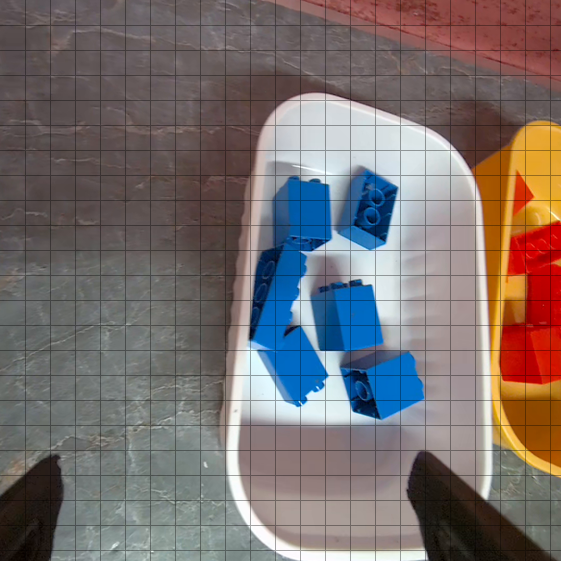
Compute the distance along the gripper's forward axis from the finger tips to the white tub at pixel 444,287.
15.8cm.
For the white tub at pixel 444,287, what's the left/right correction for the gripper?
15.2cm right.
